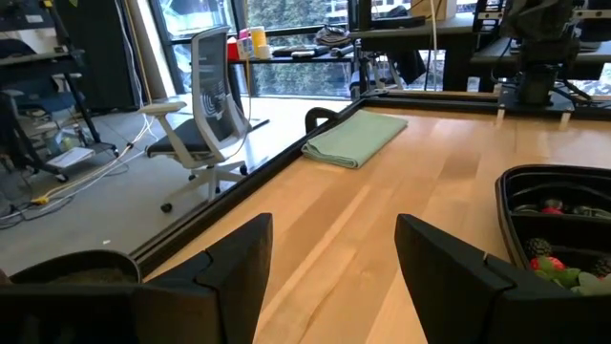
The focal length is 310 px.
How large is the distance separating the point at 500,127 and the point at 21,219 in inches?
106.99

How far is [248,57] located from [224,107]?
2.103 ft

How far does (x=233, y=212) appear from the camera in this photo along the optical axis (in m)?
0.412

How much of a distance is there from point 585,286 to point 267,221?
0.266m

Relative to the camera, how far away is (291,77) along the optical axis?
11.738 feet

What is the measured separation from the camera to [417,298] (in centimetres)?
8.9

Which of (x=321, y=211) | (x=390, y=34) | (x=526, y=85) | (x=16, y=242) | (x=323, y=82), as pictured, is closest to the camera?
(x=321, y=211)

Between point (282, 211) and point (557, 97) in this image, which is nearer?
point (282, 211)

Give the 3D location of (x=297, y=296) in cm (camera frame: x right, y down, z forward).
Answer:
(-1.0, 11.0, 28.0)

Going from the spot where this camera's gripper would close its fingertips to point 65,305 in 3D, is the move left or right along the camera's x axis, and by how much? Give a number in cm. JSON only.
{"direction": "left", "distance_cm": 3.8}

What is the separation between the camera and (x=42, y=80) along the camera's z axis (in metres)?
2.716

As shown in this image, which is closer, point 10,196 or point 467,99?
point 467,99

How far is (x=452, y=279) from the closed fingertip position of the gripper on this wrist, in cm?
4.5

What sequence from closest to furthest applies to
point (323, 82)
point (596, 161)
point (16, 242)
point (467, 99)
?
point (596, 161), point (467, 99), point (16, 242), point (323, 82)

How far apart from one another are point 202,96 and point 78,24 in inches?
107.10

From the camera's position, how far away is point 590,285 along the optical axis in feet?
0.753

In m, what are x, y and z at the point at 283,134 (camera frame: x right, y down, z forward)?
(-0.241, -0.388, 2.948)

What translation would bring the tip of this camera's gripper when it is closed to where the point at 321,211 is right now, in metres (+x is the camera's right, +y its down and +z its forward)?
(0.006, 0.028, 0.290)

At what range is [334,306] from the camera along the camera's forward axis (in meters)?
0.267

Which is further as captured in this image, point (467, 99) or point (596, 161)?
point (467, 99)

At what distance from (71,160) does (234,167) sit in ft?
4.972

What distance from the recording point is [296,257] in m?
0.325

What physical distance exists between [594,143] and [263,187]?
1.738 ft

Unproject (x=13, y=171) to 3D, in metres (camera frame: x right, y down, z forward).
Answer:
(-2.420, -0.029, 2.513)

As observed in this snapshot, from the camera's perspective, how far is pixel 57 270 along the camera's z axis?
0.219 meters

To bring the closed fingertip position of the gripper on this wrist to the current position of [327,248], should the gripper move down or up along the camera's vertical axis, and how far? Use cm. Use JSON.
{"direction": "down", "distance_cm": 6.1}

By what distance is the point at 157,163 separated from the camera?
2.626m
